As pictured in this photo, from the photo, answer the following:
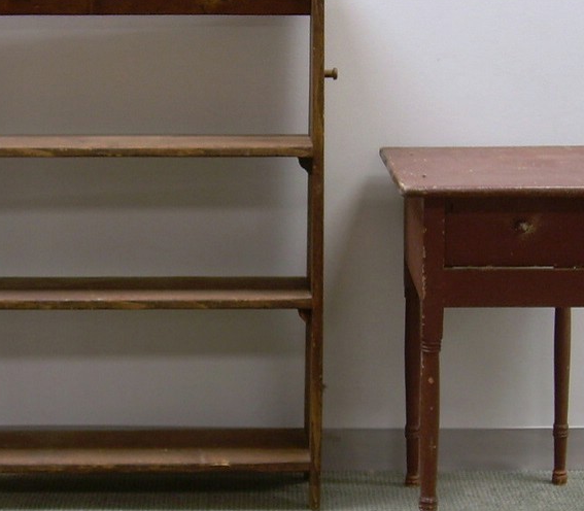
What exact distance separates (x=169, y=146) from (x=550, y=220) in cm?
87

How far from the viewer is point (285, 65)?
3068mm

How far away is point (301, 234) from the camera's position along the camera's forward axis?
124 inches

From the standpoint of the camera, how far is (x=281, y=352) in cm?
321

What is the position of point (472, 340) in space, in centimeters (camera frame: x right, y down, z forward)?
(48, 22, 322)

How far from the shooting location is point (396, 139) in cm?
311

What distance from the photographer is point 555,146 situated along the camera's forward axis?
3.05m

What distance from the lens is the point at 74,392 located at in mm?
3222

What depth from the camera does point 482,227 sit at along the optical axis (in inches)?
98.8

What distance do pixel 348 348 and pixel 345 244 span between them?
0.92 feet

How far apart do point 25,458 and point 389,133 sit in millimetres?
1219

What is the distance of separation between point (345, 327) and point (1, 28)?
1.17 m

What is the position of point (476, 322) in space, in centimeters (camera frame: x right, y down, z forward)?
(49, 18, 321)

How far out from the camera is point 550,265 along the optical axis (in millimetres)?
2517

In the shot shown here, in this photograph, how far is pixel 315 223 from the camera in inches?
111

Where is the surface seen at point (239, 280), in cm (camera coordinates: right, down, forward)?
(-13, 6, 305)

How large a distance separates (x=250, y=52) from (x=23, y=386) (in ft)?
3.50

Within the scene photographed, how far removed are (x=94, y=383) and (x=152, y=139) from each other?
2.41 feet
